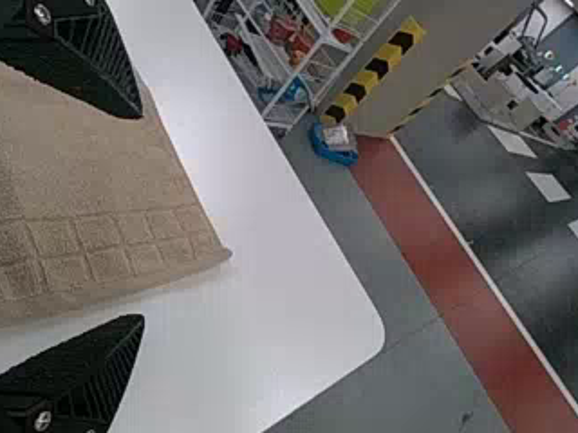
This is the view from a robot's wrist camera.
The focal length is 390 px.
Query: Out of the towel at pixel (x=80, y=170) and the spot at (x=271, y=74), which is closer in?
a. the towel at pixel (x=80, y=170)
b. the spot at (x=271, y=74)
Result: a.
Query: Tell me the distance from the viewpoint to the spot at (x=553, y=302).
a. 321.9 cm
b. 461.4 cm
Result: a.
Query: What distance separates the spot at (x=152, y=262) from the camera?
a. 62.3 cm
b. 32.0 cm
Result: b.
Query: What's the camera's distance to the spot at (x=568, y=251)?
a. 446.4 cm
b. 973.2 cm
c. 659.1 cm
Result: a.
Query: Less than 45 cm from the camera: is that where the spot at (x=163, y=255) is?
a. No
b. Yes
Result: b.
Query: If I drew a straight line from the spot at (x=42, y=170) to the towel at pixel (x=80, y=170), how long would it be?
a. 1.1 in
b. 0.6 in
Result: a.
